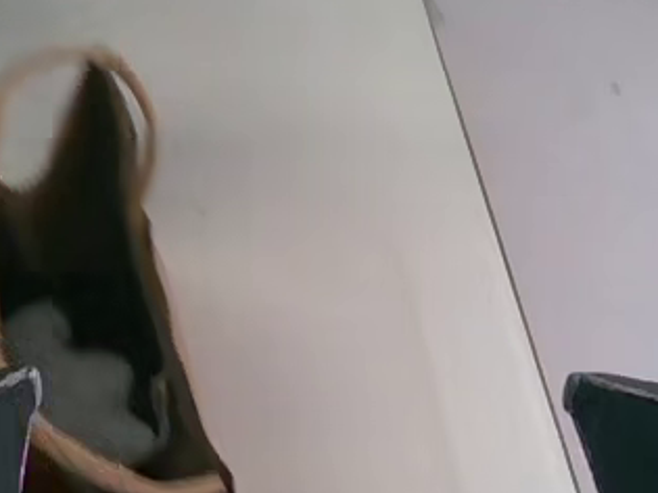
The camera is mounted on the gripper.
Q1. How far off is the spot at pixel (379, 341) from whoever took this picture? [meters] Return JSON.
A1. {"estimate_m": 0.382}

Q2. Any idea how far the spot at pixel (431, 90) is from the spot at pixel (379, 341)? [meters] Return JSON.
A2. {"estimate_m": 0.155}

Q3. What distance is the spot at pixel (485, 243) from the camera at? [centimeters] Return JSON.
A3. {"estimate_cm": 42.7}

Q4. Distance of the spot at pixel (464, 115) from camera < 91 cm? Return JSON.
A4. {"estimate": true}

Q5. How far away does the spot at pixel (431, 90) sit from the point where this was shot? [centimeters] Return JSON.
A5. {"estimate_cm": 46.3}

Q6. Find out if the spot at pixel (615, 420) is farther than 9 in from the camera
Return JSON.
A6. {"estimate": false}

